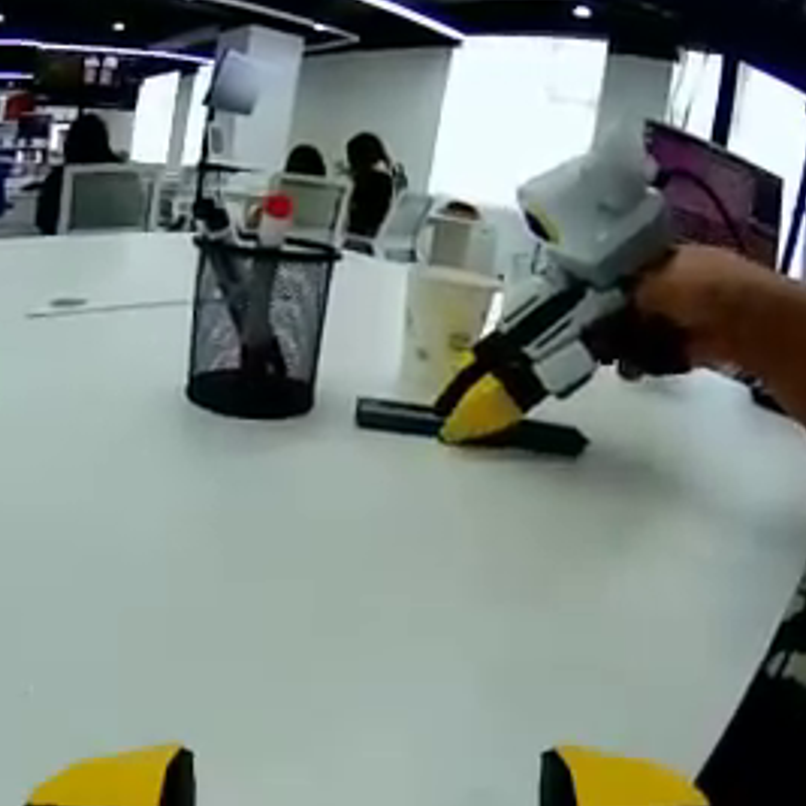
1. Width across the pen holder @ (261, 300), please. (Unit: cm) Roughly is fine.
7 cm
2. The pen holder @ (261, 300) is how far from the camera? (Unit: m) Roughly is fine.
0.34 m
